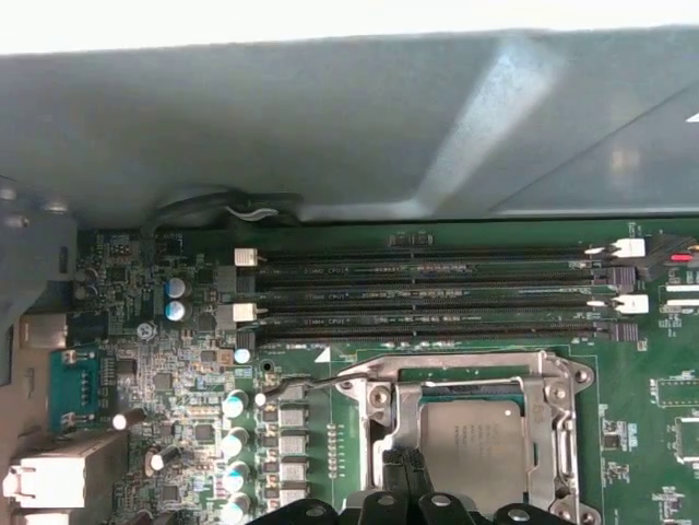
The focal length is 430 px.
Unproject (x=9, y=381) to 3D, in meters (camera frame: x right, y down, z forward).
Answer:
(-0.118, 0.039, 0.147)

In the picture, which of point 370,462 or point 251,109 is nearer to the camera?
point 251,109

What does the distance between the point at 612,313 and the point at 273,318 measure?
0.430 feet

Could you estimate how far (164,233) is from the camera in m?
0.175

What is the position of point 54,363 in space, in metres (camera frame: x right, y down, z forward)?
(-0.115, 0.037, 0.166)

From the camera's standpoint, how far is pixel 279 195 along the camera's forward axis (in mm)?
136

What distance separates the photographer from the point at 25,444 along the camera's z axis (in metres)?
0.153

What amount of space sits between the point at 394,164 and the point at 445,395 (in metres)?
0.098

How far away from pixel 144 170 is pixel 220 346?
90 mm

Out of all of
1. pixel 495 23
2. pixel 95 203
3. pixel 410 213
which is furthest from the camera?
pixel 410 213

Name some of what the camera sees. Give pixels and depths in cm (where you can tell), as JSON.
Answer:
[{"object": "thin wire lever", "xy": [300, 384]}, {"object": "cpu cover", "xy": [563, 427], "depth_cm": 16.5}, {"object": "grey case wall", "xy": [327, 119], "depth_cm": 7.9}]

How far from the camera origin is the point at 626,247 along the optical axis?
0.514ft

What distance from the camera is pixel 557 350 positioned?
0.564 feet

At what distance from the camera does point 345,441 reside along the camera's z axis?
172 millimetres

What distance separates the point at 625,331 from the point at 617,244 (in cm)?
3.2

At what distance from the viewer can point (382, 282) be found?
0.174m

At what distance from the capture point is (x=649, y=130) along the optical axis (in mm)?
82

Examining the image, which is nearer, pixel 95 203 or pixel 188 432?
pixel 95 203
